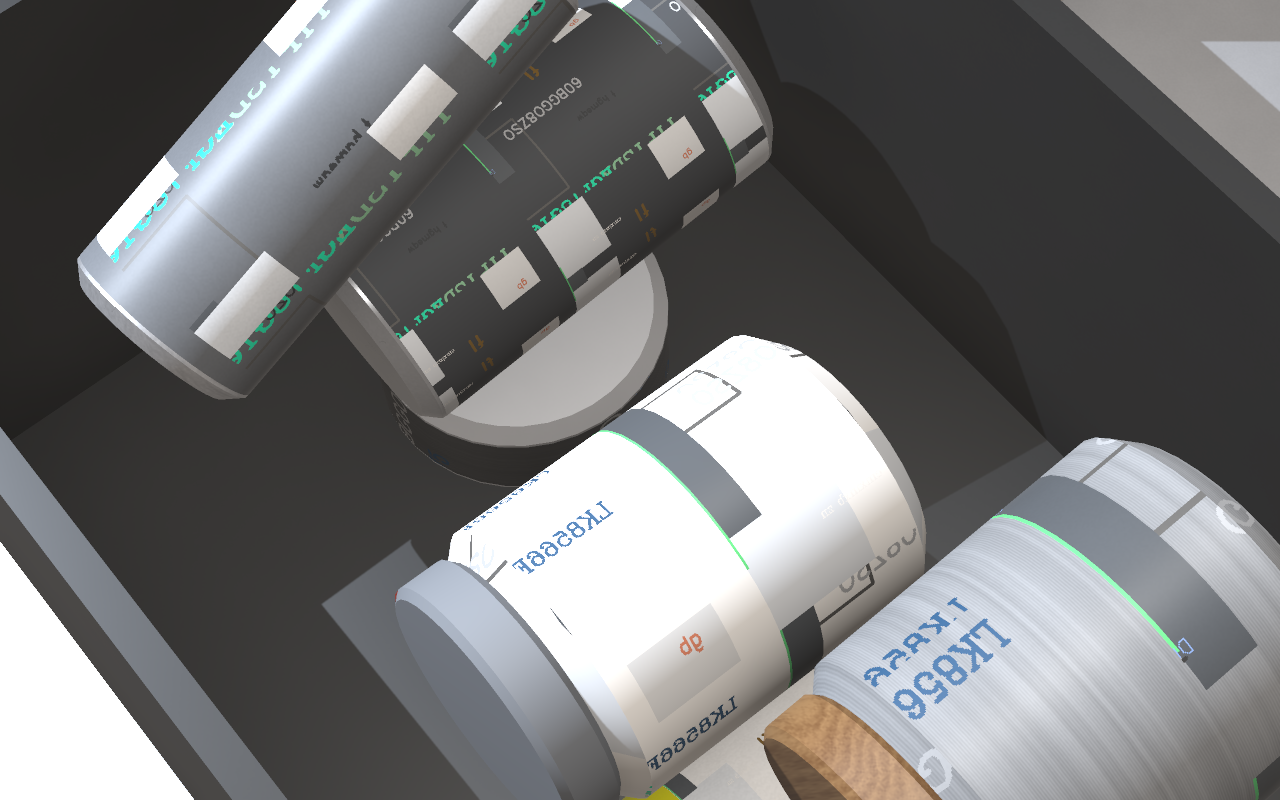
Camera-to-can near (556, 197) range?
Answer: The can near (556, 197) sits about 62.1cm away.
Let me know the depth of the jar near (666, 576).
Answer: Maybe 53.2cm.
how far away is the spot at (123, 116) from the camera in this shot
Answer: It's about 63.0cm away.
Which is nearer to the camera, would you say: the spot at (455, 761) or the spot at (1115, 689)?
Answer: That's the spot at (1115, 689).
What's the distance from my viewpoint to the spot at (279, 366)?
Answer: The spot at (279, 366) sits about 71.5cm away.
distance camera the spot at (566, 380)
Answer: Maybe 67.1cm.
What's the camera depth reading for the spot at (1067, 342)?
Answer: About 64.9cm.
